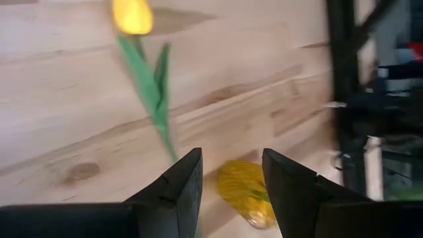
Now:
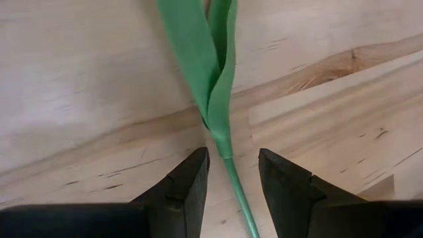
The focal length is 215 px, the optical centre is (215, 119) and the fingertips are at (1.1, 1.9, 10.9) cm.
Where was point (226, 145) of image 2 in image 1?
[165, 132]
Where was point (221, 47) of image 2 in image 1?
[162, 92]
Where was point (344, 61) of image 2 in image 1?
[221, 92]
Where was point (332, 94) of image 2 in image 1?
[217, 109]
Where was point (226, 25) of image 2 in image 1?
[163, 78]
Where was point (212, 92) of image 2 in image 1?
[158, 110]
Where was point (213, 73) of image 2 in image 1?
[158, 102]
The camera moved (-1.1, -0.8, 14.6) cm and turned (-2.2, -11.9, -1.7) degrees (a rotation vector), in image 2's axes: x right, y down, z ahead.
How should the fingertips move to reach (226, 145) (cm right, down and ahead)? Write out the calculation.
Match in image 1: (165, 132)
Lens distortion: small
Corrected for the turn = (165, 132) rotated by (2.2, 11.9, 1.7) degrees = (210, 123)
Parallax in y = 123 − 145 = -22 px
Pixels from centre = 123 − 119 = 4 px
Depth = (focal length × move down − pixels from centre × move ahead) ÷ parallax = (215 × (-0.8) − 4 × 14.6) ÷ (-22) = (-172 − 58.4) ÷ (-22) = -230.4 ÷ (-22) = 10.5 cm
Right of the camera = (x − centre x) × depth ÷ focal length = (226 − 215) × 10.5 ÷ 215 = 0.5 cm
Down from the camera = (y − centre y) × depth ÷ focal length = (145 − 119) × 10.5 ÷ 215 = 1.3 cm
Offset = (right, down, depth) − fingertips = (0.5, 1.3, 10.5) − (1.1, 1.9, 10.9) = (-0.6, -0.6, -0.4) cm
Between the fingers? yes
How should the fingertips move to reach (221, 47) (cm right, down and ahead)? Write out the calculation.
Match in image 1: (162, 92)
Lens distortion: small
Corrected for the turn = (162, 92) rotated by (2.2, 11.9, 1.7) degrees = (208, 84)
Parallax in y = 84 − 47 = 37 px
Pixels from centre = 84 − 119 = -35 px
Depth = (focal length × move down − pixels from centre × move ahead) ÷ parallax = (215 × (-0.8) − (-35) × 14.6) ÷ 37 = (-172 − (-511)) ÷ 37 = 339 ÷ 37 = 9.2 cm
Right of the camera = (x − centre x) × depth ÷ focal length = (221 − 215) × 9.2 ÷ 215 = 0.3 cm
Down from the camera = (y − centre y) × depth ÷ focal length = (47 − 119) × 9.2 ÷ 215 = -3.1 cm
Offset = (right, down, depth) − fingertips = (0.3, -3.1, 9.2) − (1.1, 1.9, 10.9) = (-0.8, -5.0, -1.7) cm
Between the fingers? no
